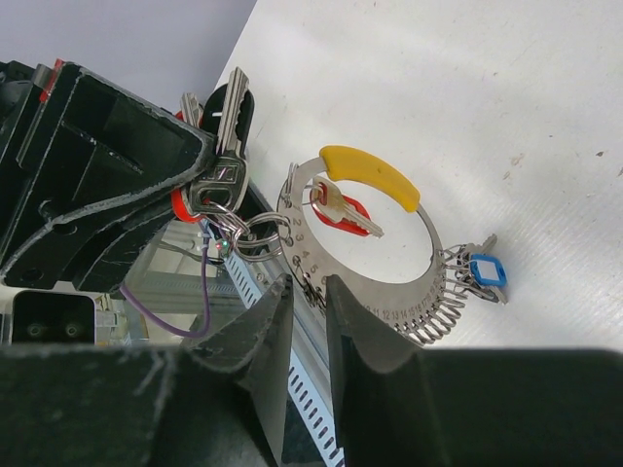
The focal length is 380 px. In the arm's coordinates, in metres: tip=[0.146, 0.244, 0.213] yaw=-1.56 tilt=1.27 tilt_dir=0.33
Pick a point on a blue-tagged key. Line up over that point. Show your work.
Blue-tagged key: at (488, 269)
Spot straight below the gripper: (424, 296)
Error right in the image ≈ 0.003 m
Error up in the image ≈ 0.025 m
Image right, in the arm's axes = (cos(yaw), sin(yaw)) = (cos(-1.56), sin(-1.56)) = (0.011, -1.000)
Image up, in the arm's axes = (-sin(yaw), cos(yaw)) = (1.000, 0.011)
Move = error right × image right + error up × image up = 0.003 × (0.011, -1.000) + 0.025 × (1.000, 0.011) = (0.025, -0.003) m
New position = tip + move = (0.146, 0.244) + (0.025, -0.003) = (0.171, 0.241) m
Length of the move = √(0.025² + (-0.003)²) = 0.025 m
Lined up before the move (within 0.02 m)? 0.025 ≥ 0.02, so no
